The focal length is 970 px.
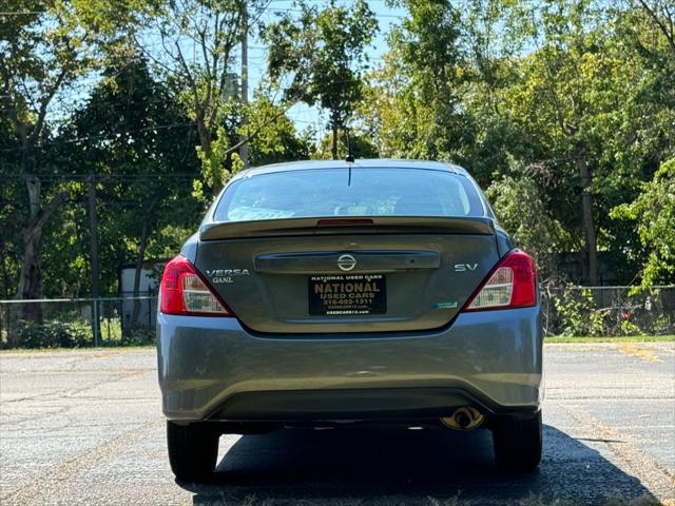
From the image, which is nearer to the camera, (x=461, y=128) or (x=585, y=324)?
(x=585, y=324)

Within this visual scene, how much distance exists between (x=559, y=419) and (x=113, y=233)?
35.9 meters

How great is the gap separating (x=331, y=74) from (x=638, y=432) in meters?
27.7

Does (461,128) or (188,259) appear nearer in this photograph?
(188,259)

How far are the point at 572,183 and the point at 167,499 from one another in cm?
3220

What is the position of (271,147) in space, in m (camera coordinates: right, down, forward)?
(-2.43, -3.91, 35.69)

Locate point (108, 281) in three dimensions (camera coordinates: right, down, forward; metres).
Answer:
(-11.16, 1.41, 47.09)

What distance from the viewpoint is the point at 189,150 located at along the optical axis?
1551 inches

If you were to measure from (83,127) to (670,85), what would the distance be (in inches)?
894

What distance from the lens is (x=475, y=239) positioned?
15.1 ft

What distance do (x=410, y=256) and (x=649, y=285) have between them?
20.9 metres

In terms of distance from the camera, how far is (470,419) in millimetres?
4672

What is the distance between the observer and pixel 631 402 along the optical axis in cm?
834

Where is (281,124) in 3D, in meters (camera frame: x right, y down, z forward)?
(-2.01, -4.56, 34.44)

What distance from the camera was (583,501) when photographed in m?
4.71

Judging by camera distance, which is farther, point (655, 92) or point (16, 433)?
point (655, 92)

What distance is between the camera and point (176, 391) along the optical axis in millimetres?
4590

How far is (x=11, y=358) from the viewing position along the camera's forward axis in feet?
59.0

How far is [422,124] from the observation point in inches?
1384

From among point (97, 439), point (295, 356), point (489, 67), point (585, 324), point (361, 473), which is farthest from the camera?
point (489, 67)

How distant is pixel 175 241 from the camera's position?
41.7 metres

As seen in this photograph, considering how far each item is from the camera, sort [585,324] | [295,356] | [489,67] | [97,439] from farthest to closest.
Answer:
[489,67], [585,324], [97,439], [295,356]

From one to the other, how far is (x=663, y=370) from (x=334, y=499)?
747 cm
